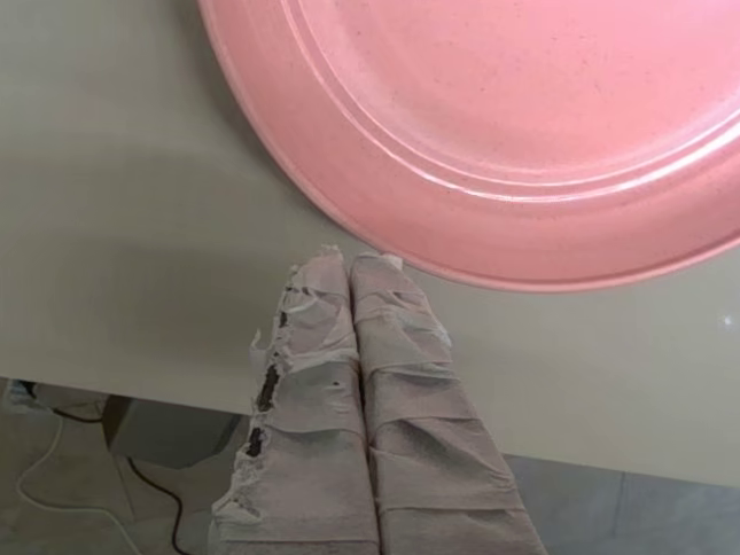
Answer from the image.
What's the z-distance of the spot at <147, 539> from the camera? A rough figure will do. Say it as you would aloud.
Answer:
one hundred fifty-five centimetres
What distance is the spot at <648, 110> from the camera at? A rough figure will do. Say it as you would aloud.
Answer:
twenty-two centimetres
The spot at <124, 63> — depth? A rough figure will do. Say it as you would aloud.
Answer:
eighteen centimetres
From the camera's point of view, is the spot at <78, 348> or the spot at <512, 404> farther away?
Answer:
the spot at <512, 404>
